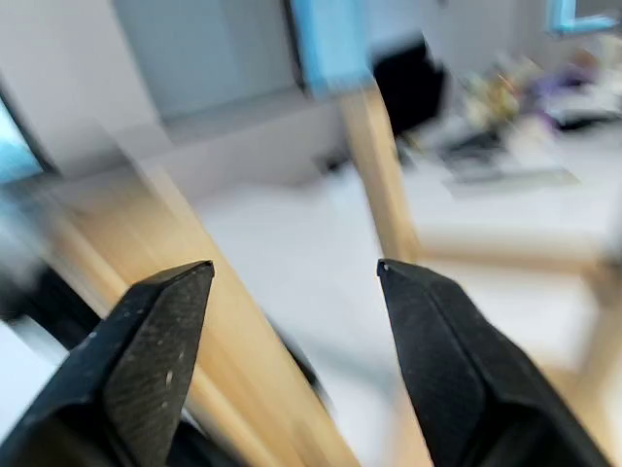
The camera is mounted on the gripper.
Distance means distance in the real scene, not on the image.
The vector from the spot at pixel (223, 320) to the spot at pixel (172, 301) has a length of 0.9 inches.
The vector from the spot at pixel (110, 349) to the spot at pixel (430, 281) has a length of 2.8 inches.
The vector from the spot at pixel (481, 323) to the spot at pixel (170, 322) has a length of 2.7 inches.
Of the spot at pixel (223, 320) and the spot at pixel (430, 281), the one nearer the lens is the spot at pixel (430, 281).
Relative to the camera, the spot at pixel (172, 301) sits at a depth of 2.9 inches.
The distance between the lens and the spot at pixel (170, 322) is 2.8 inches.
